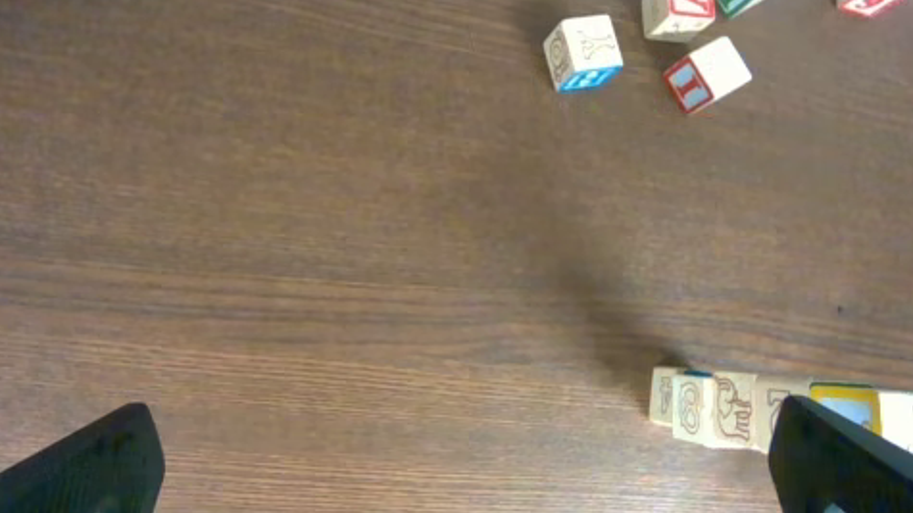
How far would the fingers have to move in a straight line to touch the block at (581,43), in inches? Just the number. 11.1
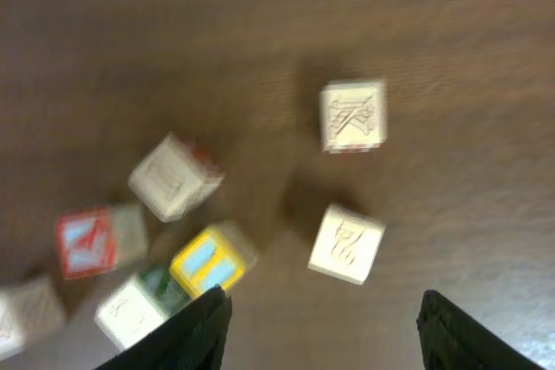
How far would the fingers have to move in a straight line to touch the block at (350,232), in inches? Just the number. 3.0
